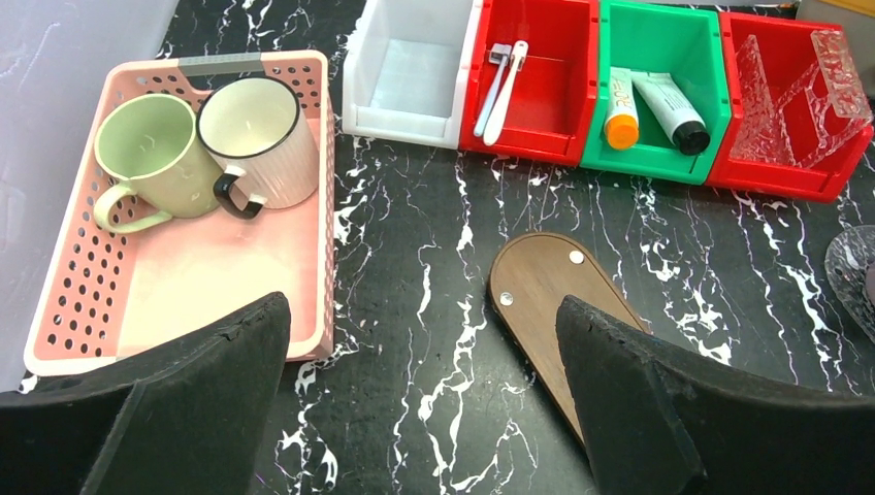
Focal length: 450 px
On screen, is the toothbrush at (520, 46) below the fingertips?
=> no
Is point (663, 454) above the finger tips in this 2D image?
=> no
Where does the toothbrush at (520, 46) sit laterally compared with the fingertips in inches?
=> 4.2 inches right
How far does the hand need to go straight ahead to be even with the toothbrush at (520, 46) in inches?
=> approx. 16.6 inches
